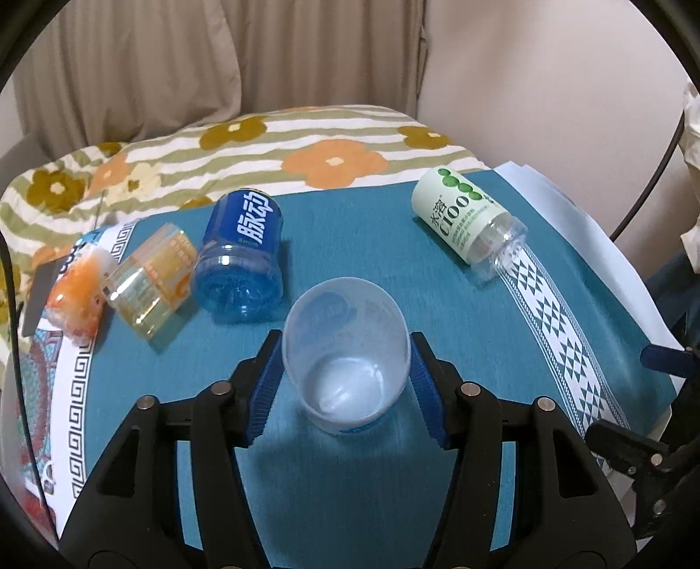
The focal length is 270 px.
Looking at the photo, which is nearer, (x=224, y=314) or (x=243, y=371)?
(x=243, y=371)

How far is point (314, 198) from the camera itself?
0.297 meters

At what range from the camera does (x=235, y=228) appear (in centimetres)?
16.9

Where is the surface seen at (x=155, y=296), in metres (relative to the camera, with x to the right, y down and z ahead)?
(-0.135, 0.019, 0.154)

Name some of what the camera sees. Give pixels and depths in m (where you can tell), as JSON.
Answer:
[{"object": "green-labelled bottle", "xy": [468, 219], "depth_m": 0.207}, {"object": "blue bottle", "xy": [241, 258], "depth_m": 0.158}, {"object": "translucent cup", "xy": [346, 350], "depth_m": 0.150}, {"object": "orange-labelled clear bottle", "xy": [149, 280]}, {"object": "orange packet", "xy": [79, 289]}]

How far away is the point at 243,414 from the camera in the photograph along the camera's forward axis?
0.067 meters

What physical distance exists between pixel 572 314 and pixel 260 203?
315 mm

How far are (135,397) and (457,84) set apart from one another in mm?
1340

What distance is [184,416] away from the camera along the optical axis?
64mm

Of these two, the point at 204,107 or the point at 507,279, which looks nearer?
the point at 507,279

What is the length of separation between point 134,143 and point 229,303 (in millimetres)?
1202

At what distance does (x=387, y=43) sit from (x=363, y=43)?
0.130 m

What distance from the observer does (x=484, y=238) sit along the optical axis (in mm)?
201

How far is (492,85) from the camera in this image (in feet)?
2.402

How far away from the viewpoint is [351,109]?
1.045 metres

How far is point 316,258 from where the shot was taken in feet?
0.779

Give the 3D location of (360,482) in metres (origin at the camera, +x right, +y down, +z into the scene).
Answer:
(0.008, 0.126, 0.122)

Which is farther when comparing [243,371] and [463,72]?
[463,72]
